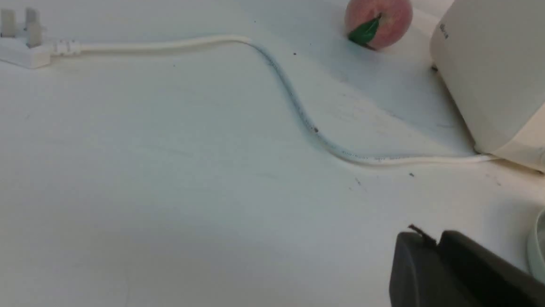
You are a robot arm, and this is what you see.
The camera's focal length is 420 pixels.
Operator: From this vantage point, how far off is pixel (107,19)?
Robot: Around 13.4 inches.
Operator: From the viewpoint of this shot, is pixel (127,97) under 20 inches away?
Robot: Yes.
Operator: Is pixel (499,240) further away from the camera than pixel (350,10)?
Robot: No.
Operator: pixel (334,223) or pixel (439,15) nearer to camera
Robot: Pixel (334,223).
